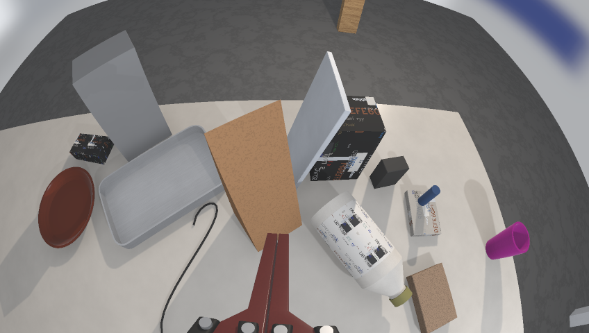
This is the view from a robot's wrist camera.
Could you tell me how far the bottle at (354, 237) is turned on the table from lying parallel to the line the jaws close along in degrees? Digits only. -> 53
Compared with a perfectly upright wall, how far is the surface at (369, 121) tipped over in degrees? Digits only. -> 90
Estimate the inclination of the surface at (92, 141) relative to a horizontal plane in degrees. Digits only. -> 0
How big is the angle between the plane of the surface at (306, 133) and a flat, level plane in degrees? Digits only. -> 78
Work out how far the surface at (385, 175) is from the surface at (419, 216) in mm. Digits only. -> 97
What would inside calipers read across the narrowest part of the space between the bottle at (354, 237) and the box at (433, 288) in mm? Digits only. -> 22
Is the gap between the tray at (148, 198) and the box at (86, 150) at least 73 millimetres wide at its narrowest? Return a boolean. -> False
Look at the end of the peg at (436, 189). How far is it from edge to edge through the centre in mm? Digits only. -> 16
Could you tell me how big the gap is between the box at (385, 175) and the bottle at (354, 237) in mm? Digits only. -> 63
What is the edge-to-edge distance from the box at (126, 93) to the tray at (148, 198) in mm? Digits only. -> 19
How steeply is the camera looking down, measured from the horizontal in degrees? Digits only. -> 59
